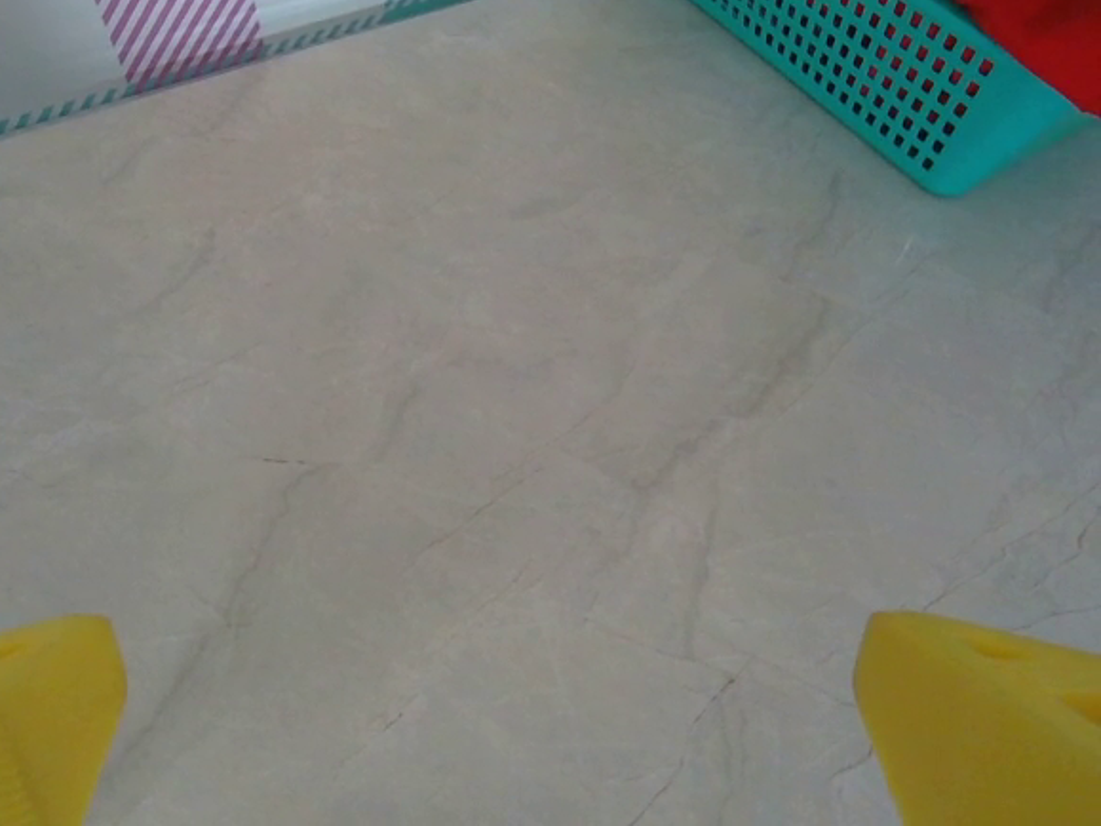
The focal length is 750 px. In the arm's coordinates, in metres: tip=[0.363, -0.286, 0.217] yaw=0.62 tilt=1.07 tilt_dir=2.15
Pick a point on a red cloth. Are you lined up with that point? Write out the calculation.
Red cloth: pixel (1048, 31)
Spot straight below the gripper: (442, 805)
Offset right in the picture ~ 0.244 m
Offset up in the picture ~ 0.269 m
Picture right, in the arm's axes = (cos(yaw), sin(yaw)) = (cos(0.62), sin(0.62)) = (0.814, 0.581)
Picture up, in the arm's axes = (-sin(yaw), cos(yaw)) = (-0.581, 0.814)
Move = offset right * picture right + offset up * picture up = 0.244 * (0.814, 0.581) + 0.269 * (-0.581, 0.814) = (0.042, 0.361) m
New position = tip + move = (0.363, -0.286) + (0.042, 0.361) = (0.405, 0.075) m
Length of the move = sqrt(0.042**2 + 0.361**2) = 0.363 m
Lined up (within 0.02 m)? 0.363 >= 0.02, so no
